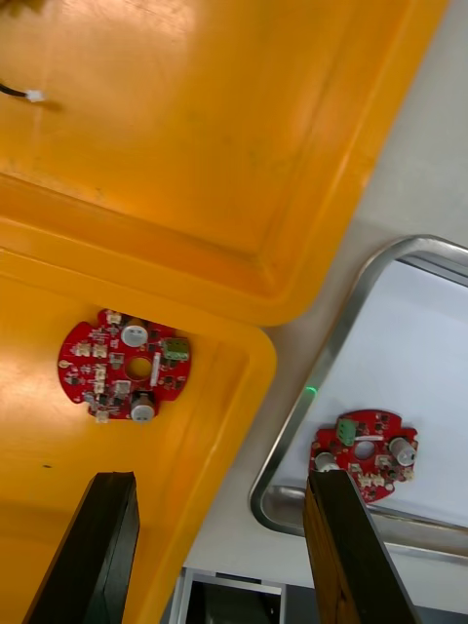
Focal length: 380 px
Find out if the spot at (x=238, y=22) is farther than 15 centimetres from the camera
yep
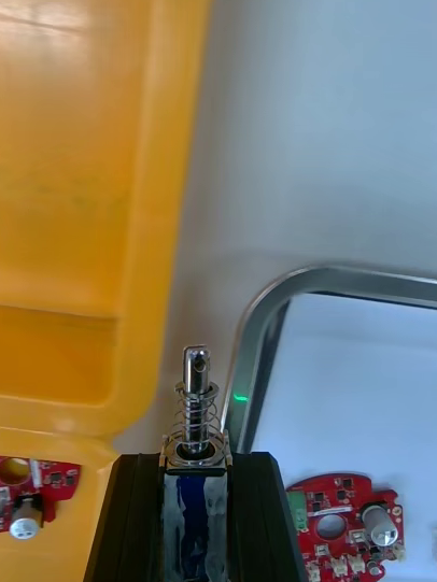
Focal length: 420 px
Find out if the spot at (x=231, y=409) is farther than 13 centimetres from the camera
yep
